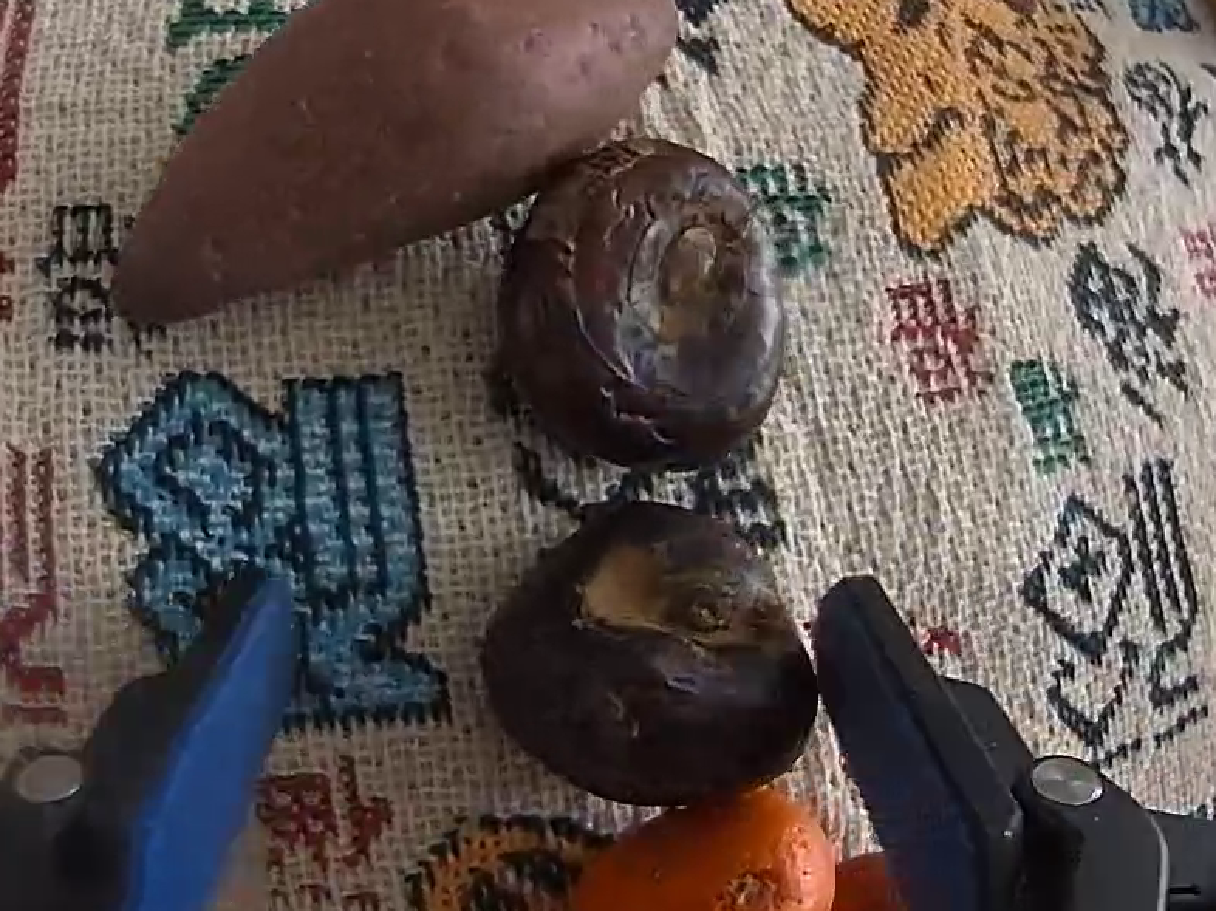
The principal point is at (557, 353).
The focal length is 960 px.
Operator: Where is the dark round bulb located with respect to the camera? Answer as x, y, z in inches, with axes x right, y down, z forward.
Robot: 0.4, 1.4, 4.1
Operator: What would the coordinates of the sweet potato be in the camera's reference frame (x right, y down, z forward), in inches?
Robot: -0.8, -1.1, 4.6
